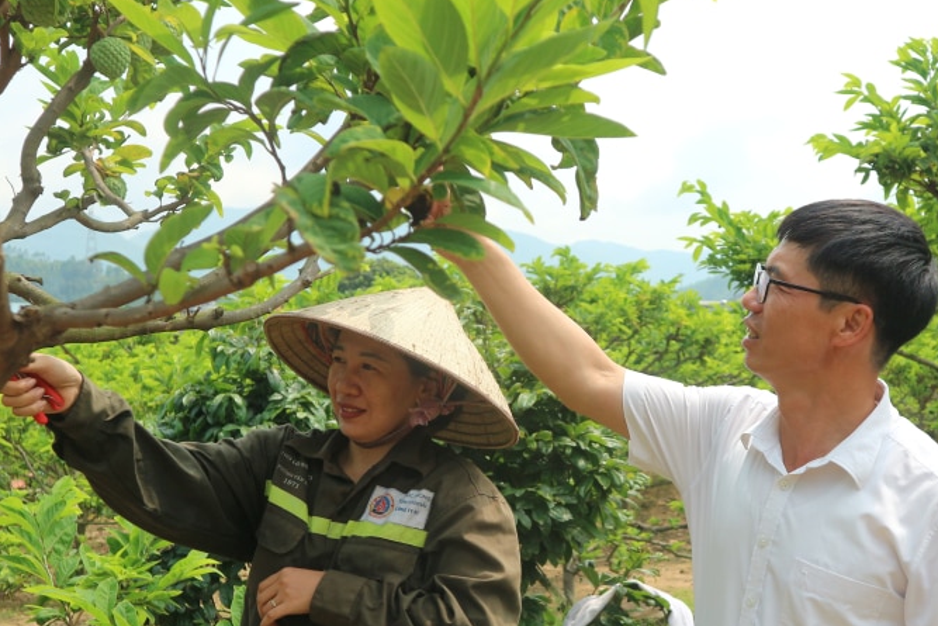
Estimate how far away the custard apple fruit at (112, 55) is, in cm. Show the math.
Opposite edges: (88, 57), (131, 57)
Physical span ~ 6.8 cm
Span in pixels = 131 - 88 = 43 px
Focal length ~ 1190 px
Depth = focal length * physical span / span in pixels = 1190 * 6.8 / 43 = 188.2 cm
